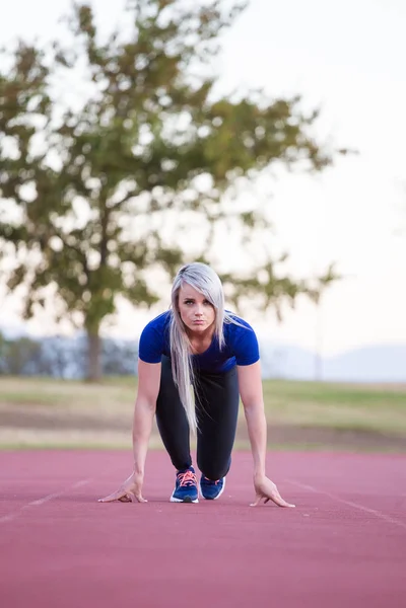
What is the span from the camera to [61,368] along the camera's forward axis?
131 ft

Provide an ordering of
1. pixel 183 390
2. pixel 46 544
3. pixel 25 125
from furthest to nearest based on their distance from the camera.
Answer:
pixel 25 125 → pixel 183 390 → pixel 46 544

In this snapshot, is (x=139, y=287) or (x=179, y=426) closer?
(x=179, y=426)

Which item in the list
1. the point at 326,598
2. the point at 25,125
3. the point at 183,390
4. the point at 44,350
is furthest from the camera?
the point at 44,350

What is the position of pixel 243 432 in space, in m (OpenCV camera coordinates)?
(1.05, 3.37, 30.27)

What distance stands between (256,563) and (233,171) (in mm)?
31041

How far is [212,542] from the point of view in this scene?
5.37 metres

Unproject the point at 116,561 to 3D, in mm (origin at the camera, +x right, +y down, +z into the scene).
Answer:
(-348, 1034, 4617)

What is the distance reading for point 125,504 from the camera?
291 inches

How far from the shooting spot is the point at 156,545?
5.18 m

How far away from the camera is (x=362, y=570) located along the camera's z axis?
4.59m

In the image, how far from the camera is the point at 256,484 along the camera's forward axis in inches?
283

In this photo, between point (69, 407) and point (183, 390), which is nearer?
point (183, 390)

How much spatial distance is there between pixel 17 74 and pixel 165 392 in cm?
2501

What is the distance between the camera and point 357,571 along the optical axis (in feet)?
14.9

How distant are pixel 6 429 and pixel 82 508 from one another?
853 inches

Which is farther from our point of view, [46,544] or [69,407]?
[69,407]

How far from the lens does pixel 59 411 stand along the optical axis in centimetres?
3133

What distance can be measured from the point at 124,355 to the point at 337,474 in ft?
88.8

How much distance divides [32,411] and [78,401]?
5.95 ft

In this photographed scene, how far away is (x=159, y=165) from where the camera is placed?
3441 centimetres

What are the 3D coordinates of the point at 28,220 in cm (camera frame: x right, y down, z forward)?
(-500, -241, 3312)

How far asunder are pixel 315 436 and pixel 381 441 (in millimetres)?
1729
